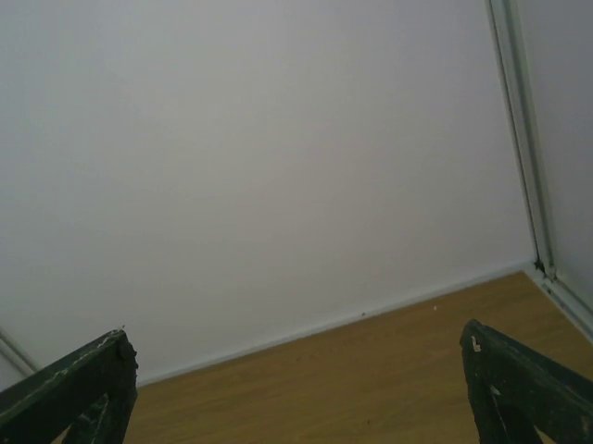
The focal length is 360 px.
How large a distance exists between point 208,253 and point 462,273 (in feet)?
1.70

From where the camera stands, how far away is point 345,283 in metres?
0.76

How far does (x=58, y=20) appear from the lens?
56.0 centimetres

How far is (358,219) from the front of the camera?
69.2 centimetres

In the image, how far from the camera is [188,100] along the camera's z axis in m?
0.61

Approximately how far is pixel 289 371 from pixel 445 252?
15.15 inches

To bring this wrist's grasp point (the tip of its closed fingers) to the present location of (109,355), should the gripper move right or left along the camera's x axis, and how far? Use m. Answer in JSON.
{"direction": "left", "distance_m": 0.043}

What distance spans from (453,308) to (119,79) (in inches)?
28.10

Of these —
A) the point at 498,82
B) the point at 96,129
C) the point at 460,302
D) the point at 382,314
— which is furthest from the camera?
the point at 382,314

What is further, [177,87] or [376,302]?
[376,302]

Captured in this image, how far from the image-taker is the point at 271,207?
688 mm

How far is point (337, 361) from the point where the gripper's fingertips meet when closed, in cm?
63.1

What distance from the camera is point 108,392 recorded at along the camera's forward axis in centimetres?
8.1

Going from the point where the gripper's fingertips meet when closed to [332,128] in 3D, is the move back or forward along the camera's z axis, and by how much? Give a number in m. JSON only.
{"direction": "forward", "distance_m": 0.524}

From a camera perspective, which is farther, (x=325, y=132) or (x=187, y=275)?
(x=187, y=275)

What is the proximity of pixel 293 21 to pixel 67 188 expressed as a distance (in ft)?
1.68

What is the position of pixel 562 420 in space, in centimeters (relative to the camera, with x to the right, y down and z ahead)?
(4.4, 3.3, 6.0)

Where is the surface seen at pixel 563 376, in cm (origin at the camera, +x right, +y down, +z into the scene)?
(4.9, 2.9, 6.7)

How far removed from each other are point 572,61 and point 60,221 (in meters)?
0.88

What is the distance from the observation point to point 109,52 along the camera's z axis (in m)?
0.58

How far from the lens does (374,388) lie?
0.59 metres

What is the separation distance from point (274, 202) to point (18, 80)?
47.8cm

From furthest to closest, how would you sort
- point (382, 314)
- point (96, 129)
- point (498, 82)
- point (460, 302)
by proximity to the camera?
1. point (382, 314)
2. point (460, 302)
3. point (96, 129)
4. point (498, 82)

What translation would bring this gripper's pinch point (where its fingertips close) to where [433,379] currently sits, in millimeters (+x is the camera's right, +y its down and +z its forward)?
(212, 213, 470)

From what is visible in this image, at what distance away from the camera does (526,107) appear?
56.5cm

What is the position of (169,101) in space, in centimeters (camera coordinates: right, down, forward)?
(-21.7, -20.6, 60.8)
